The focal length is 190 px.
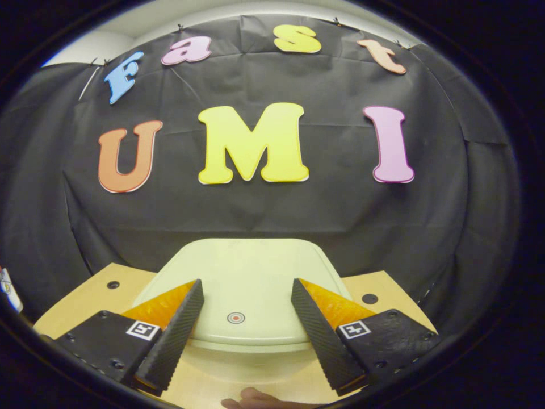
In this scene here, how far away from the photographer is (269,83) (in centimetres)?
48.6

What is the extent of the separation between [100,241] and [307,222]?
2.865 feet

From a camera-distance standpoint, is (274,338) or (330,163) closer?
(274,338)

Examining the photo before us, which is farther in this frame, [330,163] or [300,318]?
[330,163]

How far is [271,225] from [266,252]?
1.088ft

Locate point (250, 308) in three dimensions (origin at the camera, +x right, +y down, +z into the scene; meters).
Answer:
(-0.016, 0.100, 0.130)

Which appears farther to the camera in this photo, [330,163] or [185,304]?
[330,163]

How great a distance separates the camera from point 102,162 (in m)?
0.458

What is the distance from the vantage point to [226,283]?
0.534ft

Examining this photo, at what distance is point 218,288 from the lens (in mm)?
153

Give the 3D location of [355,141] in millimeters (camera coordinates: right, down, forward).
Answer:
(265, -223, 496)

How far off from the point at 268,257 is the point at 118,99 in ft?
2.978

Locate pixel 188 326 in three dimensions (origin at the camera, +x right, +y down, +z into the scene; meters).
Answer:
(-0.052, 0.091, 0.083)

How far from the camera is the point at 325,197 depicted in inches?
21.41

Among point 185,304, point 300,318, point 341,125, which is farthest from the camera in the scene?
point 341,125

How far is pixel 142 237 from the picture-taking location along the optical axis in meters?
0.534

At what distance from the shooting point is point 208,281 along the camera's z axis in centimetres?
16.4

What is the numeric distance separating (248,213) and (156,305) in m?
0.483

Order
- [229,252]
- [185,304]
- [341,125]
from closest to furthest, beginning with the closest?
1. [185,304]
2. [229,252]
3. [341,125]

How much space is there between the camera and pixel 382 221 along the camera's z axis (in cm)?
54.1

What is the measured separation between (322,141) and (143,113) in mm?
657

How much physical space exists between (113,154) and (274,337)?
784 mm

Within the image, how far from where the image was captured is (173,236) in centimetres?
54.8
